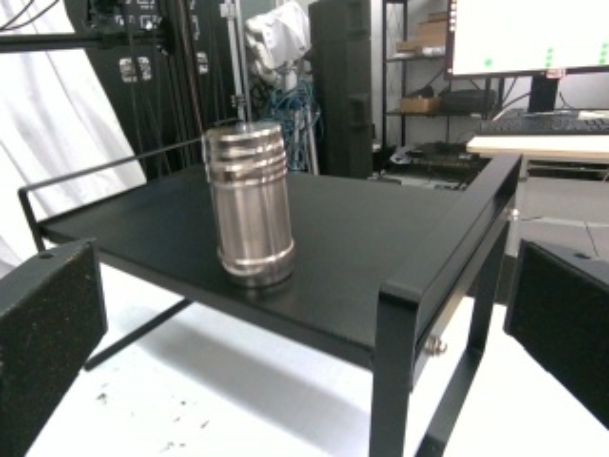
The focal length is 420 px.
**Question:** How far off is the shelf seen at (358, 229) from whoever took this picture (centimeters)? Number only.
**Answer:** 27.8

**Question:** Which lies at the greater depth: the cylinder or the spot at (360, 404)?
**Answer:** spot at (360, 404)

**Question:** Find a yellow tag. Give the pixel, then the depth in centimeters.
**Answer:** Yellow tag not found

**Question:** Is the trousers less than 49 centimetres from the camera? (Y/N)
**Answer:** No trousers in view

